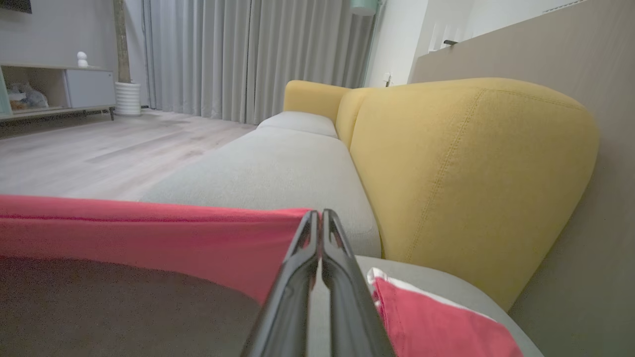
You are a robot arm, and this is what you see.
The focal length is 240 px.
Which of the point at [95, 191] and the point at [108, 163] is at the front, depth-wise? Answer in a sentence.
Comparing the point at [95, 191] with the point at [108, 163], the nearer to the camera is the point at [95, 191].
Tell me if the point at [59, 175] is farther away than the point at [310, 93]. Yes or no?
no
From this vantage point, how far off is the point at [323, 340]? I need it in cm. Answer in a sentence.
Relative to the camera, the point at [323, 340] sits at a depth of 22.8 cm.
